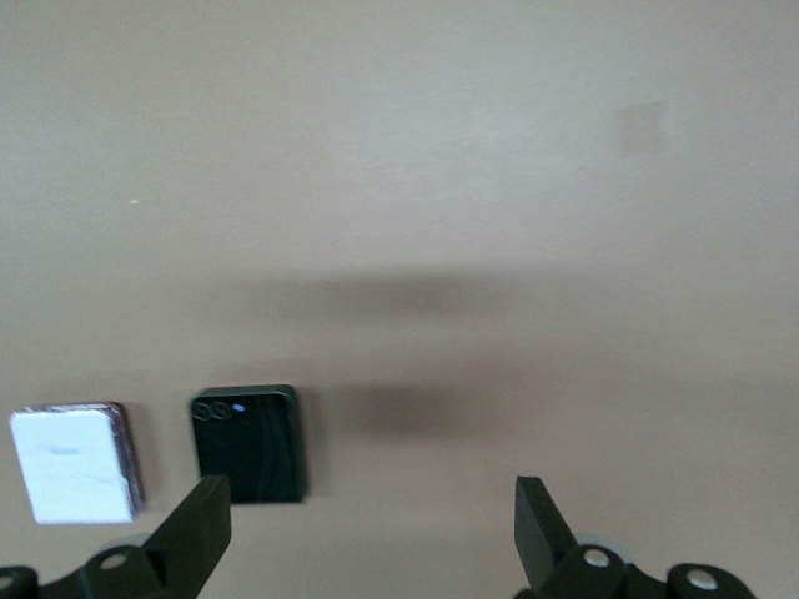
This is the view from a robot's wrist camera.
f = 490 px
[request] If a person nudged the black phone at <246, 442> into line with the gripper, toward which side of the image would they nudge it?
[reply] right
[request] Moving the lilac phone at <76, 466> toward the black phone at <246, 442>: is that a move to the left or to the right in this view?
[reply] right
